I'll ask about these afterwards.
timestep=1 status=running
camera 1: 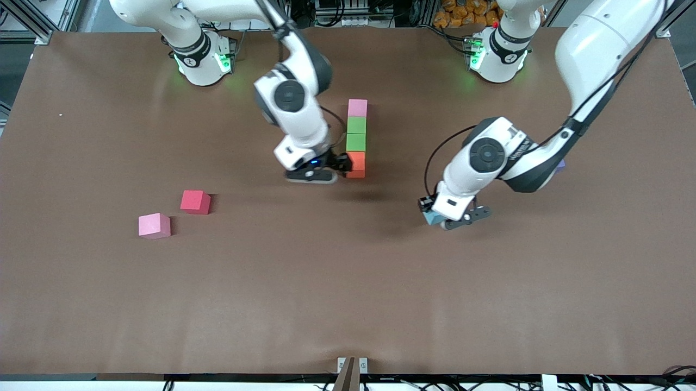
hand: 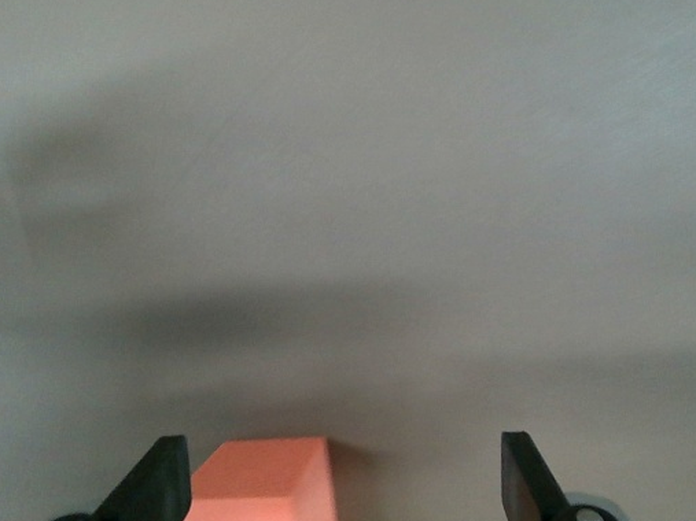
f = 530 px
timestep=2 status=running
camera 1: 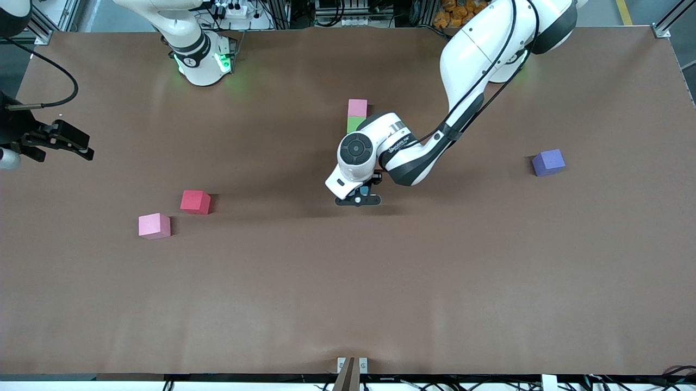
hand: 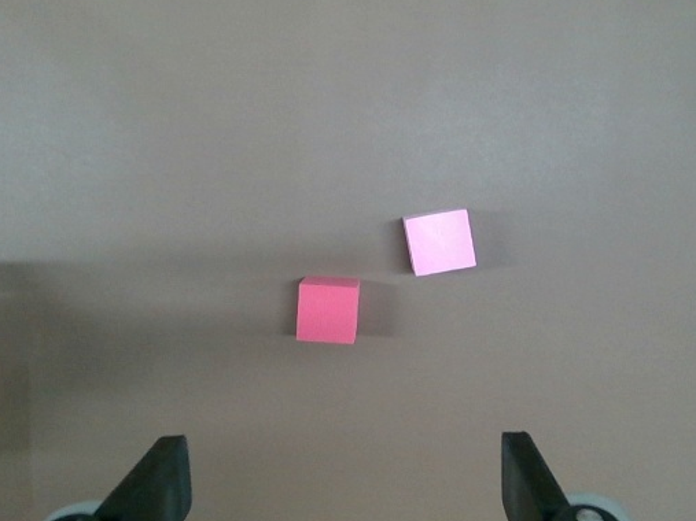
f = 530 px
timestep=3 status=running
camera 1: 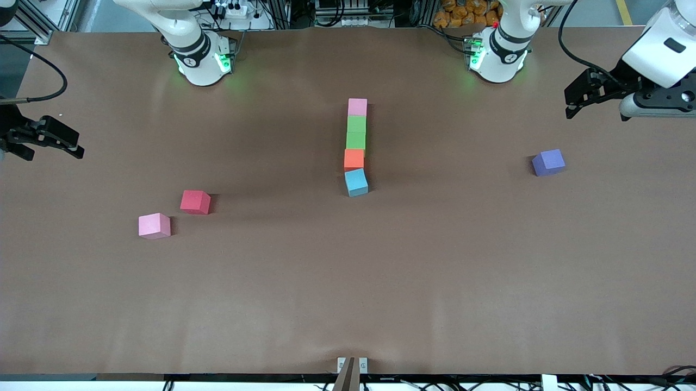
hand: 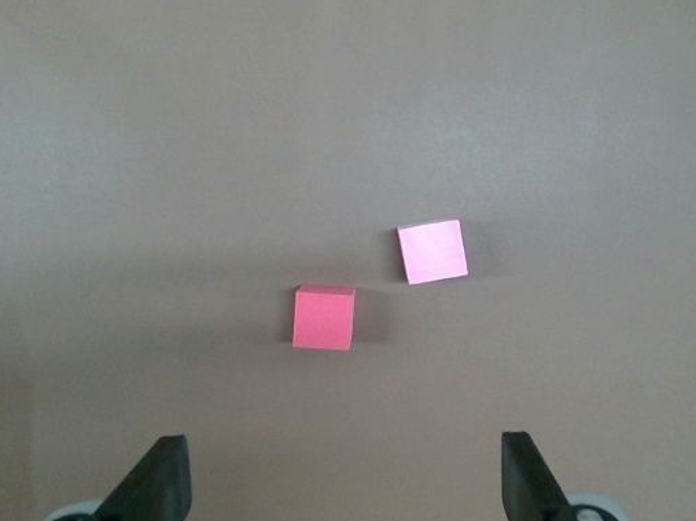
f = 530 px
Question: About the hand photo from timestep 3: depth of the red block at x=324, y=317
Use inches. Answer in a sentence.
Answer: Its depth is about 22 in.

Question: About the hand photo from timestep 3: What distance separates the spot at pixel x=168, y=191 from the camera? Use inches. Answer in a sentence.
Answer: It's roughly 24 in from the lens.

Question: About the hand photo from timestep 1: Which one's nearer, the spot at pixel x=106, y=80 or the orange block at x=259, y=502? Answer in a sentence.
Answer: I'd say the orange block at x=259, y=502.

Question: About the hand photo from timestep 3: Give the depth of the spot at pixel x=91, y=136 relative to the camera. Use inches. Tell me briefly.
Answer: 24 in from the camera.

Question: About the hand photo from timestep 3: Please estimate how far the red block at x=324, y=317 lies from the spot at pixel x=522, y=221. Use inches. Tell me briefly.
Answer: approx 10 in

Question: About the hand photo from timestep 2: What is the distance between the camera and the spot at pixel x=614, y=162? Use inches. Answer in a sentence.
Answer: The depth is 22 in.

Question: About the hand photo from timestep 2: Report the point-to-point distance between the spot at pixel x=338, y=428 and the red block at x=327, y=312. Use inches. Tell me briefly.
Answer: Somewhere around 6 in.

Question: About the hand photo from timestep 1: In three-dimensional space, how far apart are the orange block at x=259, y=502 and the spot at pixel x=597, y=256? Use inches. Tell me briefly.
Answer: Roughly 8 in.

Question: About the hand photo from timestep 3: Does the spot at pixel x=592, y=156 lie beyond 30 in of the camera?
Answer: no

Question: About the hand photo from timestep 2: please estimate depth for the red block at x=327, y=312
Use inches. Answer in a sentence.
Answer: That's 22 in.

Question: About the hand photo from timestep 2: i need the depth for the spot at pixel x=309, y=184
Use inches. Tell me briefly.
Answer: Roughly 23 in from the viewpoint.

